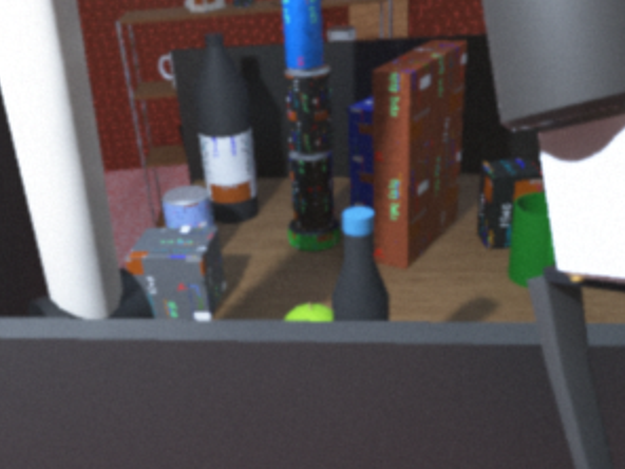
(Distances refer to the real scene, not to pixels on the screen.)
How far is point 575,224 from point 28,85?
16.78 inches

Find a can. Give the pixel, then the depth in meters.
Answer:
(302, 17), 1.017 meters

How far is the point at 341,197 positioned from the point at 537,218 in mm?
464

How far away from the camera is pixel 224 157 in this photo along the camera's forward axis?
1230mm

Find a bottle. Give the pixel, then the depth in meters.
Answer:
[224, 136], 1.215 meters

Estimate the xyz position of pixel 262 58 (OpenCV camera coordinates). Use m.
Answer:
(-0.094, -0.322, 1.377)

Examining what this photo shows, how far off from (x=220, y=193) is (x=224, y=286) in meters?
0.247

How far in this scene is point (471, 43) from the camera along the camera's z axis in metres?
1.328

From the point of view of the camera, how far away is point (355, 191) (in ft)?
3.932

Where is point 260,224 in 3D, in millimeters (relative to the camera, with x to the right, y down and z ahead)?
(-92, -14, 1269)

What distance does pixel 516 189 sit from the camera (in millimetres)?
1090

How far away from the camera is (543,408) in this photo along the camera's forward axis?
0.359m

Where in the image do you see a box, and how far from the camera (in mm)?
(180, 271), 956 mm

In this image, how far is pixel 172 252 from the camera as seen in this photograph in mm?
962

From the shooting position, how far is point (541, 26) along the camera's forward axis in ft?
0.703

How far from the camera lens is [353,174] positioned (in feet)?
3.899
